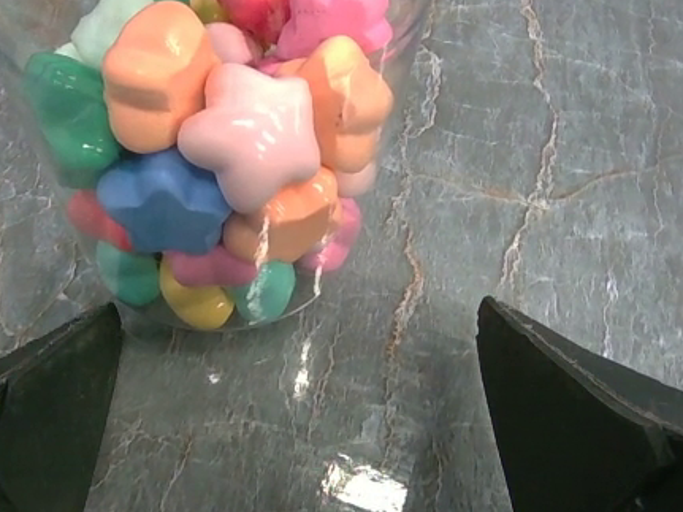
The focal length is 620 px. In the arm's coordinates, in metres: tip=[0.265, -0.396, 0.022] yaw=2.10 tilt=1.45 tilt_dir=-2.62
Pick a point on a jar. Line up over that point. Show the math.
Jar: pixel (224, 168)
Spot straight below the gripper: (298, 319)
Offset right in the picture ≈ -0.015 m
Offset up in the picture ≈ 0.001 m
Picture right, in the arm's axes = (cos(yaw), sin(yaw)) = (cos(2.10), sin(2.10)) = (-0.505, 0.863)
Picture up, in the arm's axes = (-sin(yaw), cos(yaw)) = (-0.863, -0.505)
Move = offset right · picture right + offset up · picture up = -0.015 · (-0.505, 0.863) + 0.001 · (-0.863, -0.505) = (0.007, -0.013) m
Goal = tip + move = (0.265, -0.396) + (0.007, -0.013) = (0.272, -0.409) m
Distance to move = √(0.007² + (-0.013)²) = 0.015 m
Already lined up (within 0.02 m)? 0.015 < 0.02, so yes
